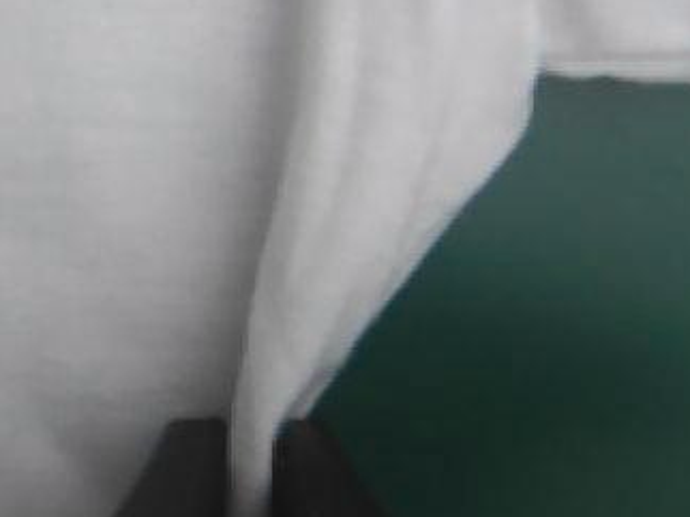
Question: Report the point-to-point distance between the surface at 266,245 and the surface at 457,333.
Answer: 2.4 cm

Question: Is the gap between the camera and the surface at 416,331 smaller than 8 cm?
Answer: no

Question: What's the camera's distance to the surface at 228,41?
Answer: 11.0 cm

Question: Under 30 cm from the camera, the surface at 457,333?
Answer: yes

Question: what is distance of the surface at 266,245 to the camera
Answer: 11.5 cm

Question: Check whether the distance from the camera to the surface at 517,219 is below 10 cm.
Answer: no

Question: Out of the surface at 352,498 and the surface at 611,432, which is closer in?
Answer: the surface at 352,498

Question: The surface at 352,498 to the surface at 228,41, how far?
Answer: 4.8 cm

